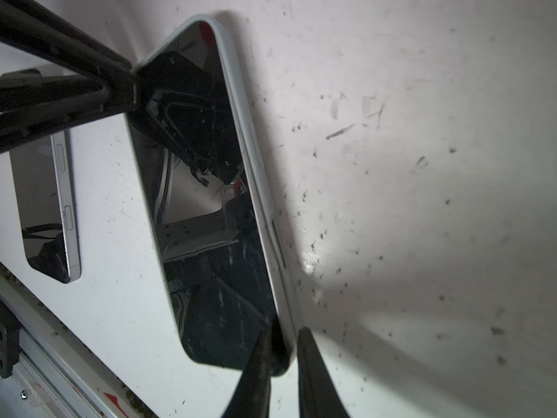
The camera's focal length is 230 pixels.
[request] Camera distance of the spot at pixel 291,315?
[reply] About 10.6 centimeters.
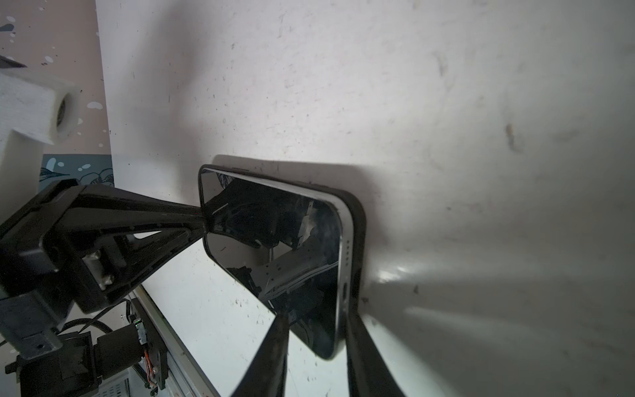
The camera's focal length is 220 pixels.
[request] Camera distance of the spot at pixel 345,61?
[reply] About 9.4 centimeters.
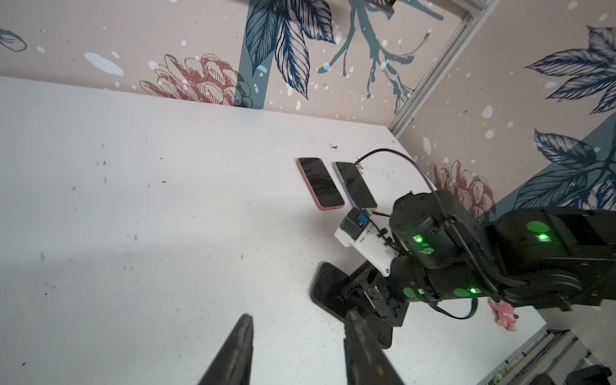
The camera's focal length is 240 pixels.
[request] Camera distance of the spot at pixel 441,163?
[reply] About 84.2 centimeters.
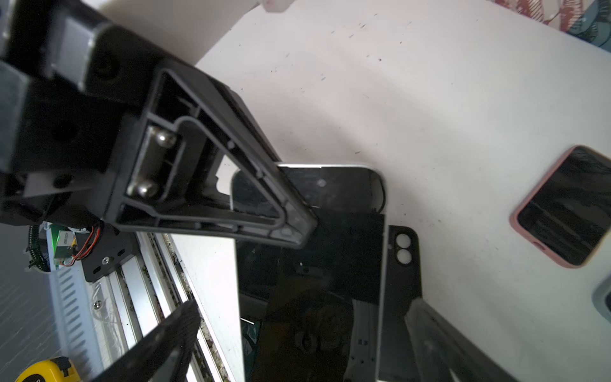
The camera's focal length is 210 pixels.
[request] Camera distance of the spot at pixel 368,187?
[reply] About 8.7 centimeters.
